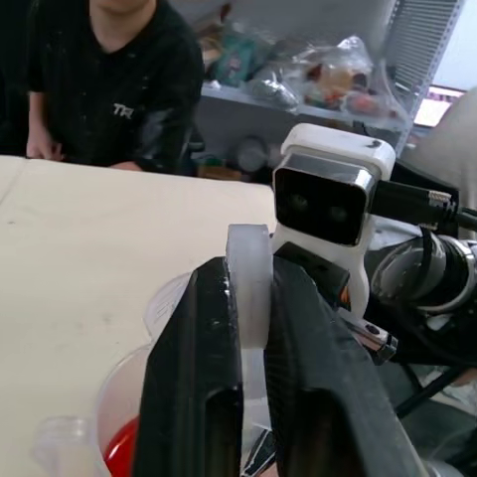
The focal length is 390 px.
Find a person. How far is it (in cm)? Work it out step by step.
Pixel: (106, 80)
Endpoints: (23, 74), (201, 90)
Span in the image = √((201 - 23)² + (90 - 74)²) = 179 px
Real span ≈ 41.7 cm
Distance from the camera = focal length · real span / span in the image = 390 · 41.7 / 179 = 90.9 cm
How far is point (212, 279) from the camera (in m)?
0.083
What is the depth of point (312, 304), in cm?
7.3
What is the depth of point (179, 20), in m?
0.850
